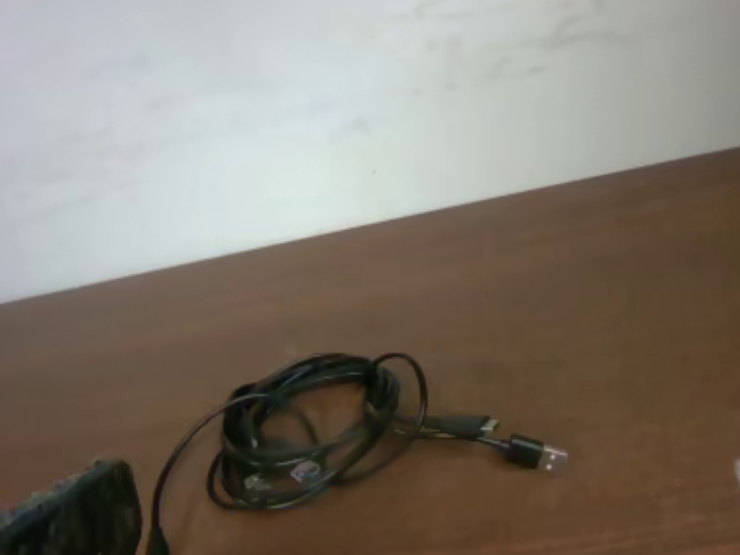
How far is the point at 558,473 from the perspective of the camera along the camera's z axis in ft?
1.015

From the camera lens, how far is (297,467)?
367mm

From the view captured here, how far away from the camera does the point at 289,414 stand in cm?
41.6

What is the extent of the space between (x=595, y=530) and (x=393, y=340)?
0.209m

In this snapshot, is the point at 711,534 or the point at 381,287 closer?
the point at 711,534

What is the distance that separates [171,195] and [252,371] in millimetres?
263

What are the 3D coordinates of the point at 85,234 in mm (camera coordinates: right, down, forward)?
(-286, -44, 686)

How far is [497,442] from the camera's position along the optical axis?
0.329 m

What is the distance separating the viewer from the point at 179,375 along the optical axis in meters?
0.498

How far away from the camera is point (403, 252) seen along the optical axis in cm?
57.6

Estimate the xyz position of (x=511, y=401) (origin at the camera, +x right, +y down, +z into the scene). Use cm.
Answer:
(8.3, 7.2, 36.6)

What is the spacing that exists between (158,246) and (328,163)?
0.202 meters

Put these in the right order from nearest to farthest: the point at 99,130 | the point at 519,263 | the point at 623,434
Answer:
the point at 623,434, the point at 519,263, the point at 99,130

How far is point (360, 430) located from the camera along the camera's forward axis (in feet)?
1.237

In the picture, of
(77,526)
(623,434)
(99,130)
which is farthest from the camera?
(99,130)

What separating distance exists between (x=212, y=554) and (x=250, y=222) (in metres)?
0.386

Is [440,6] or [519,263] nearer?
[519,263]

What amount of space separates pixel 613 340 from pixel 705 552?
0.507 feet

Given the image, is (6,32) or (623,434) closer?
(623,434)

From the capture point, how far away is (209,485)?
380 millimetres

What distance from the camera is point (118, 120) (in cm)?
62.6

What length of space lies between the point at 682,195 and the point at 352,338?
30.9cm

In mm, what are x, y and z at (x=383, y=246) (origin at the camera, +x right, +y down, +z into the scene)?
(15, -30, 599)
